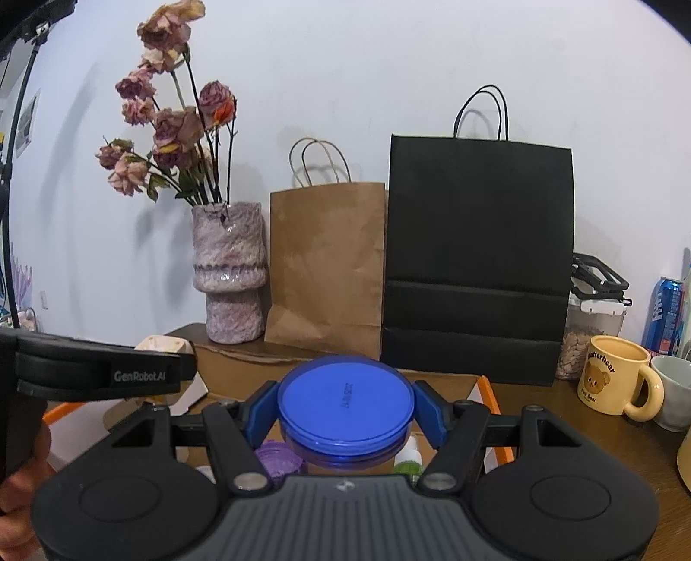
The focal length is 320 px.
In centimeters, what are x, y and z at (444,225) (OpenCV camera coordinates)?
(12.6, -11.2, 39.1)

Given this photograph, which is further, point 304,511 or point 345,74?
point 345,74

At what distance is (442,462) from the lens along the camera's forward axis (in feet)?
0.209

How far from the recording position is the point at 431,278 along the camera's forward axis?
0.410 metres

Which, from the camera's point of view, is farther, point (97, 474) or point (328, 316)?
point (328, 316)

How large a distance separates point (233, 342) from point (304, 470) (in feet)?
1.172

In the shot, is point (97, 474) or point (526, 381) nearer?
point (97, 474)

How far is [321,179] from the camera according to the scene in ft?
1.744

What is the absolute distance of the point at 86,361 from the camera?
0.300 feet

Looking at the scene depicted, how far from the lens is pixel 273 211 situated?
538 mm

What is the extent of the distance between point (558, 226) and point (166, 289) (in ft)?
2.666

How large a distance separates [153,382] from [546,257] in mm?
425

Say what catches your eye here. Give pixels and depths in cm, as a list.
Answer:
- small green-topped bottle [408,462]: 22.6 cm
- round blue-lidded plastic jar [344,399]: 12.8 cm
- purple ribbed cap [279,460]: 23.6 cm

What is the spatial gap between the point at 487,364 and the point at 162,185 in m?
0.598

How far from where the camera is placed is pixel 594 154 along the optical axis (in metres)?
0.375

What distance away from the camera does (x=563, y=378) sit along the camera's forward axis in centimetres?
39.1

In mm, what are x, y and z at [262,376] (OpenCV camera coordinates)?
(-91, 70, 334)

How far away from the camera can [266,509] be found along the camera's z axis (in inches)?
1.87
